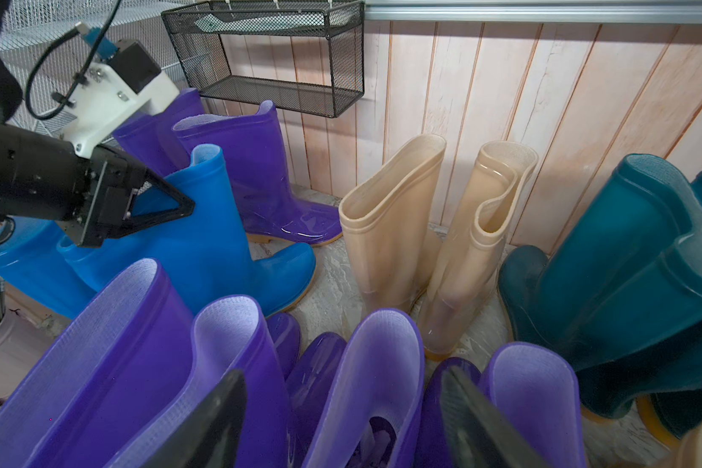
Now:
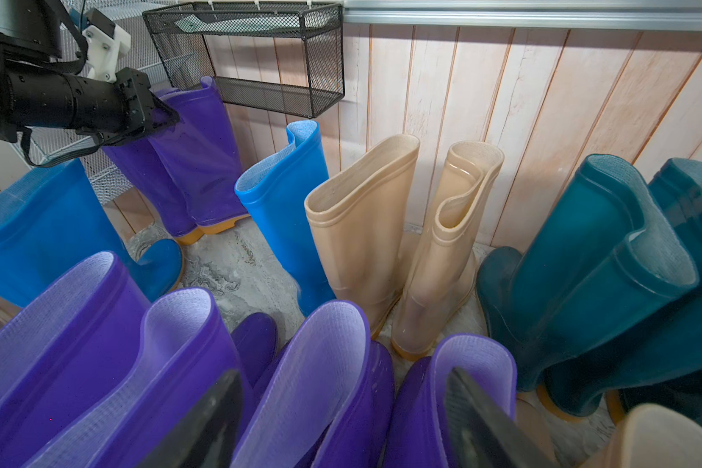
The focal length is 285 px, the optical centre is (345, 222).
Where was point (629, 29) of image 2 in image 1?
[665, 23]
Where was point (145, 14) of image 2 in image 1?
[163, 14]
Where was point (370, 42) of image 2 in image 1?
[390, 38]
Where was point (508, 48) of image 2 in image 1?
[535, 43]
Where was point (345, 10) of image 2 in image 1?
[367, 7]
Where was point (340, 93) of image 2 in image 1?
[360, 91]
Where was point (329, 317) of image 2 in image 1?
[378, 326]
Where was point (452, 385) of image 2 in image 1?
on the gripper
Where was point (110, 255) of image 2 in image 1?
[153, 262]
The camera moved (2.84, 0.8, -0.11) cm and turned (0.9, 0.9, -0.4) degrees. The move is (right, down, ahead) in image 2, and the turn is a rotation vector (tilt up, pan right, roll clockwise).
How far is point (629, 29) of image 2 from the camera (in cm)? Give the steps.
Same point in image 1: (665, 23)
Lens distortion: small, but non-square pixels can throw off triangulation
Estimated depth ≈ 35.0 cm
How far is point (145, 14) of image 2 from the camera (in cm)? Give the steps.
Same point in image 1: (163, 14)
Lens distortion: small, but non-square pixels can throw off triangulation
Estimated depth ≈ 49.0 cm
